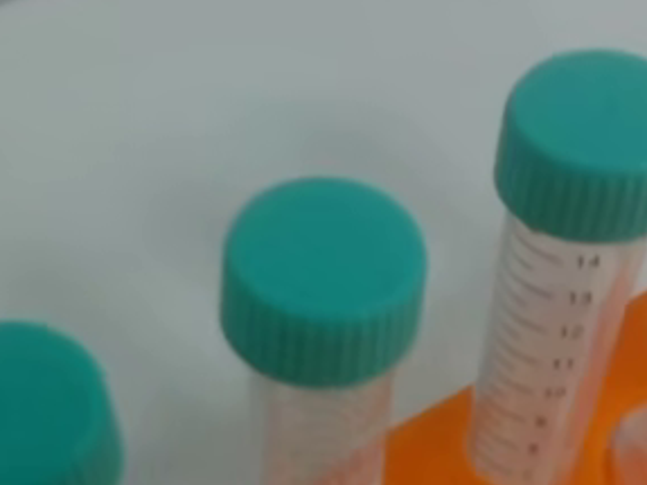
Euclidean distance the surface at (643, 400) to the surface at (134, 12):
20.6cm
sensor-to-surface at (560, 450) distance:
17.4cm
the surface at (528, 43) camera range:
34.8cm
